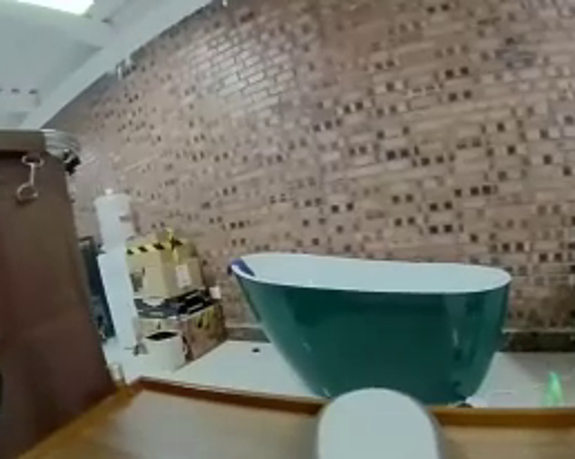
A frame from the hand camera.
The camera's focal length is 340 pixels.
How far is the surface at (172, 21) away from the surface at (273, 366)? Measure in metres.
About 2.59 metres
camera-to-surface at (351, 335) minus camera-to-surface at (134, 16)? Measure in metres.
About -1.19 metres
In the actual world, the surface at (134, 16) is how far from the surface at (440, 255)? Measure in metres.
About 2.91 metres
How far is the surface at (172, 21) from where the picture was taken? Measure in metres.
About 2.36 metres
